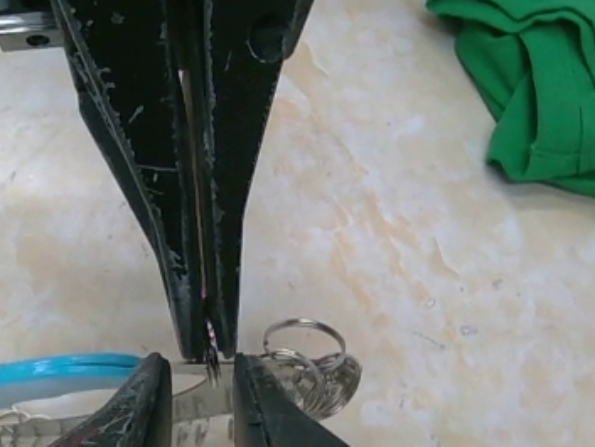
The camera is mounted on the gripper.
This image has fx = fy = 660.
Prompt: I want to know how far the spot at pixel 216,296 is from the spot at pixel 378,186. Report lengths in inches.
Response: ~10.2 inches

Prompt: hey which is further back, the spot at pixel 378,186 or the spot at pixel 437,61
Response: I think the spot at pixel 437,61.

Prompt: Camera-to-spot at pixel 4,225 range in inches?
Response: Around 12.6 inches.

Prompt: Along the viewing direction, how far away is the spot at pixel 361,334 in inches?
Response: The spot at pixel 361,334 sits about 13.8 inches away.

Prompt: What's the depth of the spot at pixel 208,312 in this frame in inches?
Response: Looks like 6.1 inches.

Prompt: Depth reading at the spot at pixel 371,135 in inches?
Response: The spot at pixel 371,135 sits about 16.4 inches away.

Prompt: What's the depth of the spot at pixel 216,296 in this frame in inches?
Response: It's about 6.0 inches away.

